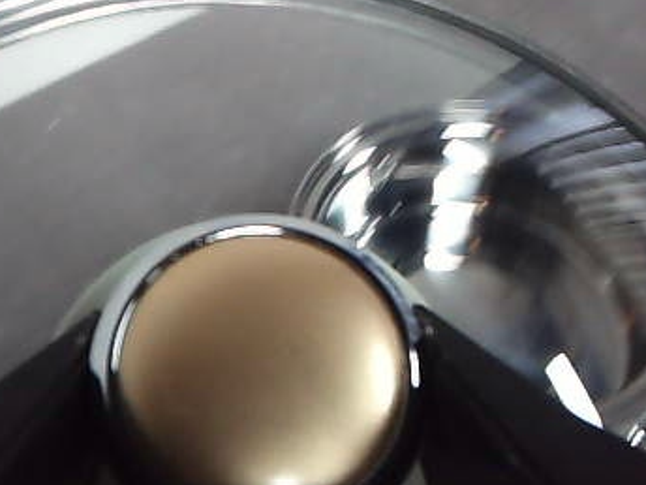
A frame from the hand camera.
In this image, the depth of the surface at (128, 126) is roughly 0.657 m.
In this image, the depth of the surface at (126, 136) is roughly 0.656 m.
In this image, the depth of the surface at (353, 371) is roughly 0.112 m.
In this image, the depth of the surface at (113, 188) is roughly 0.635 m.
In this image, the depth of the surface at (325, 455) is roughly 0.107 m.
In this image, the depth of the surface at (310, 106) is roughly 0.650 m.
